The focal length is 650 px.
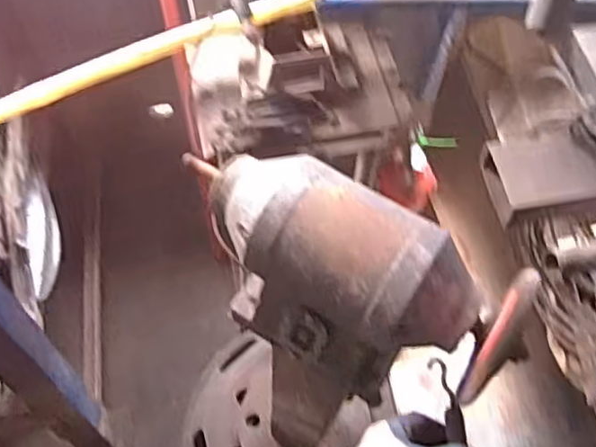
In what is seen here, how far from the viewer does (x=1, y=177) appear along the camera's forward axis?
1.363m

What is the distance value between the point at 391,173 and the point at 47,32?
32.98 inches

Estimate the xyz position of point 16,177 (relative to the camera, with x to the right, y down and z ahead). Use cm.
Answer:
(-57.9, -9.4, 135.0)

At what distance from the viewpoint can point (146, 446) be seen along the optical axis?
1557mm

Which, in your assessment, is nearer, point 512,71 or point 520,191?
point 520,191

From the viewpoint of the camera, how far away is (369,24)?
1.126 m

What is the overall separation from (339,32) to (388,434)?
725 millimetres

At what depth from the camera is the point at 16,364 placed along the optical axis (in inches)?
41.60

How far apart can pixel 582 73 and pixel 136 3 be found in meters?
0.953

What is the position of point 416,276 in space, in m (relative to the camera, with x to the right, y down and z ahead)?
(0.100, 0.045, 0.552)

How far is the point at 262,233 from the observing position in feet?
1.929

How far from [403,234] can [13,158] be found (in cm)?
108.4

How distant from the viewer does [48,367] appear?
44.50 inches

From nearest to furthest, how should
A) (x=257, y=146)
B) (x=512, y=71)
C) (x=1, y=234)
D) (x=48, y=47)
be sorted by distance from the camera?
(x=257, y=146) → (x=1, y=234) → (x=48, y=47) → (x=512, y=71)

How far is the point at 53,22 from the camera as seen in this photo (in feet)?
4.815

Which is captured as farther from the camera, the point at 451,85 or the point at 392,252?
the point at 451,85

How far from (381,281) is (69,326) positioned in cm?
134.9

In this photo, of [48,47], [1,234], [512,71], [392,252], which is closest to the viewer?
[392,252]

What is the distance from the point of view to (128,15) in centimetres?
146.8

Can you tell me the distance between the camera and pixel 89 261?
164.2 cm

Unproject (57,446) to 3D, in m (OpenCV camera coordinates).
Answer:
(-0.565, 0.525, 1.546)

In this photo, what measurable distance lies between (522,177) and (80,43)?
1.086m

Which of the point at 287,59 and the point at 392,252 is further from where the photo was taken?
the point at 287,59
